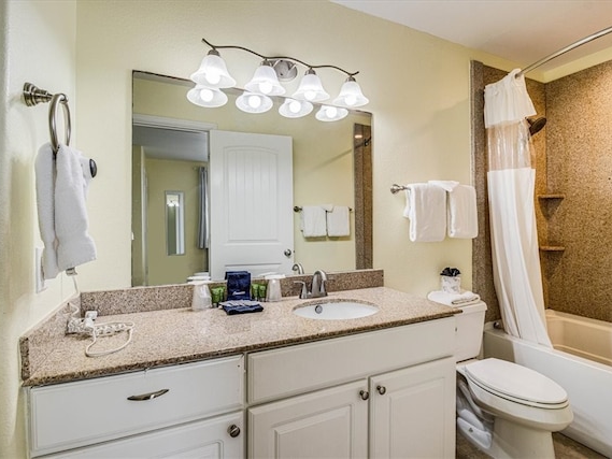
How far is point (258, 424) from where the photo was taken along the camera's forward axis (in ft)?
3.28

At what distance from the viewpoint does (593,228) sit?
2.28 m

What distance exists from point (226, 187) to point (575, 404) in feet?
7.31

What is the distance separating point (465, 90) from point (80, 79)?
224cm

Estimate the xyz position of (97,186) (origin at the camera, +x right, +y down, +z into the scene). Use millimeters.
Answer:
(-852, -176, 1331)

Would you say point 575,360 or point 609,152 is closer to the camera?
point 575,360

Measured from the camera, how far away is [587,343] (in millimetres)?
2242

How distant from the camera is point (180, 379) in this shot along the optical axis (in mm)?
908

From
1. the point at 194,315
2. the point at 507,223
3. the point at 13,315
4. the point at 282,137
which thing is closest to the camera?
the point at 13,315

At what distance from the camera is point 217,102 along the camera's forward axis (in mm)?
1528

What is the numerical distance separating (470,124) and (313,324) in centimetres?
189

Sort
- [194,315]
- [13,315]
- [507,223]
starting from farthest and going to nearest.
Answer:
[507,223]
[194,315]
[13,315]

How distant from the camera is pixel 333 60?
1.77 m

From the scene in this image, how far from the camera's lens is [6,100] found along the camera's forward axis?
0.77 metres

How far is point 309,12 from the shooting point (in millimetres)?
1711

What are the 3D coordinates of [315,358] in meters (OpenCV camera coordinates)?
(0.03, 0.44, 1.09)

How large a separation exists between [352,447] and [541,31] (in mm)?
2627

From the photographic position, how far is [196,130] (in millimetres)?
1507

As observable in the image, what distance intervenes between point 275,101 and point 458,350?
5.63 feet

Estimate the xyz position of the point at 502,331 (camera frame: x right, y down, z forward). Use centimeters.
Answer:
(139, 72, 222)

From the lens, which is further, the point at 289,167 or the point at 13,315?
the point at 289,167

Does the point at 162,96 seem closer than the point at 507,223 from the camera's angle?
Yes

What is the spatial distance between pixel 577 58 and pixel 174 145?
293 cm
